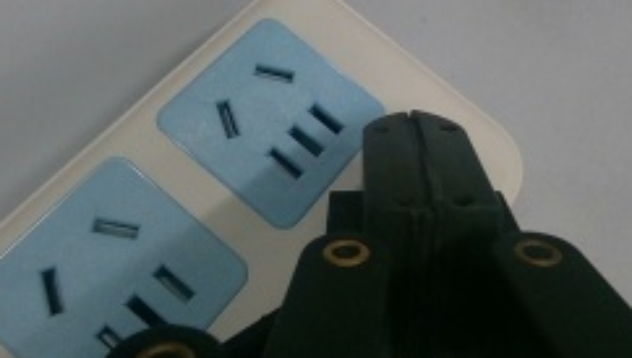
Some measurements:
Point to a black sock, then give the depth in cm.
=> I can't spot any black sock.
What's the depth to the strip @ [197, 192]? In cm, please. Roughly is fine.
=> It's roughly 11 centimetres from the lens.
Report the point-to-point distance between the point at [403, 90] and the point at [408, 260]. In cm, please. Roughly is fine.
=> They're about 5 centimetres apart.
Between the point at [158, 212] and the point at [426, 173], what's the distance? In cm, please. Roughly is fine.
=> Roughly 5 centimetres in a straight line.
